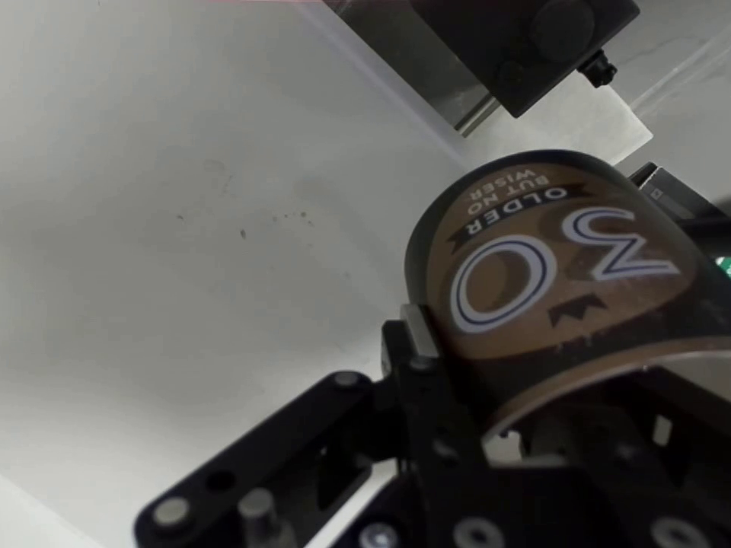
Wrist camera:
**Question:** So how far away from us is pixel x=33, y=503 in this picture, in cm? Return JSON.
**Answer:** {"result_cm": 53.1}

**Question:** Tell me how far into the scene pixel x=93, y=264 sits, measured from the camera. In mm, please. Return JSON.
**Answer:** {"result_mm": 342}

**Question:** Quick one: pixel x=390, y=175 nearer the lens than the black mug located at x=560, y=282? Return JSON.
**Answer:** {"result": false}

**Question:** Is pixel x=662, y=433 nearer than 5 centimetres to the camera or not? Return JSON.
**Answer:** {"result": false}

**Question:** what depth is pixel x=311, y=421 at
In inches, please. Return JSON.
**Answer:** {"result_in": 4.2}

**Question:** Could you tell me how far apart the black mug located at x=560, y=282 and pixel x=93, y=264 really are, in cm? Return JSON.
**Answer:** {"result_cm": 31.7}

